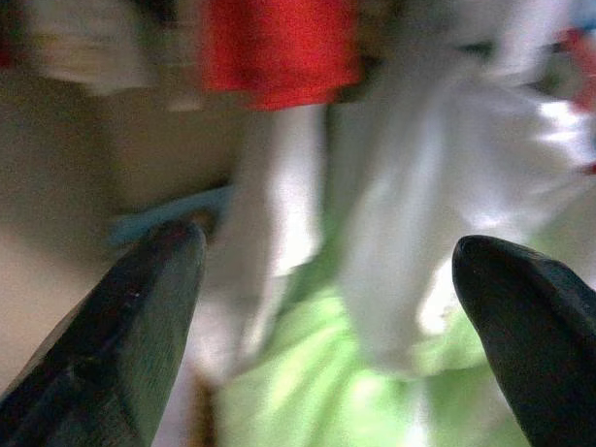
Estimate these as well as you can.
Guess how far the surface at [384, 386] is from the lens. Measure in centimeters. Answer in a sentence.
It's about 32 cm away.
Please tell me whether the surface at [125, 279] or the surface at [263, 377] is farther from the camera. Answer in a sentence.
It would be the surface at [263, 377].
Compared with the surface at [534, 331], is the surface at [406, 412] closer to the camera?
No
